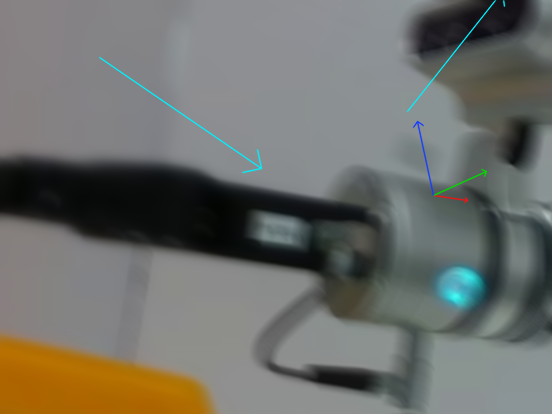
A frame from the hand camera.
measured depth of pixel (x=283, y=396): 862mm
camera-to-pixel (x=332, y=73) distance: 854mm
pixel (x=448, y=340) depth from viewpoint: 828mm
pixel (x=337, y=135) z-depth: 852mm
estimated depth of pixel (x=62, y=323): 804mm
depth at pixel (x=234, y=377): 872mm
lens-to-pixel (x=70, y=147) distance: 771mm
